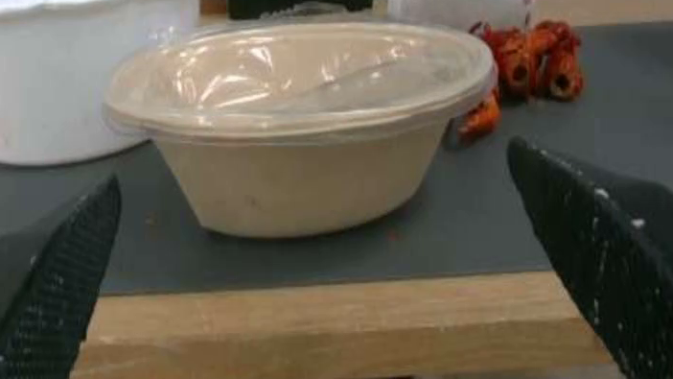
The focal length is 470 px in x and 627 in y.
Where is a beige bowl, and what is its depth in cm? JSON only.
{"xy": [302, 127], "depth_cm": 18.4}
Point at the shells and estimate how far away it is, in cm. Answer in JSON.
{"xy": [530, 63], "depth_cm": 37.7}
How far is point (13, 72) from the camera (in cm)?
29.5
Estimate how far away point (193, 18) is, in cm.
36.4
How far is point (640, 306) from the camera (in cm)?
7.5
